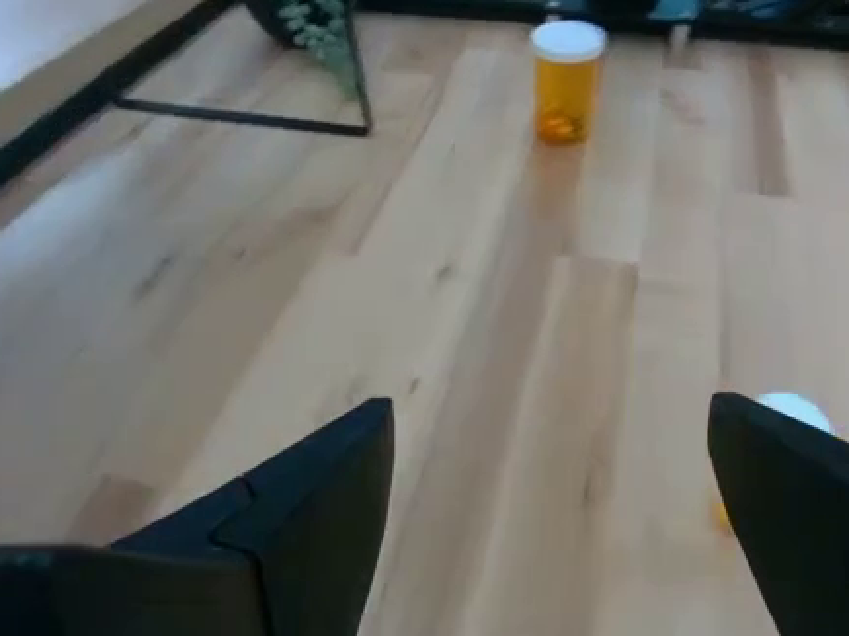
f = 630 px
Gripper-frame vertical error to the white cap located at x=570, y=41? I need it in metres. Roughly 0.081m up.
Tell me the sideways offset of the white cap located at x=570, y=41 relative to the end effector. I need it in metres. 0.037m right, roughly.
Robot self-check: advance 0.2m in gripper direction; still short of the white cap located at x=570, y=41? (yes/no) Yes.
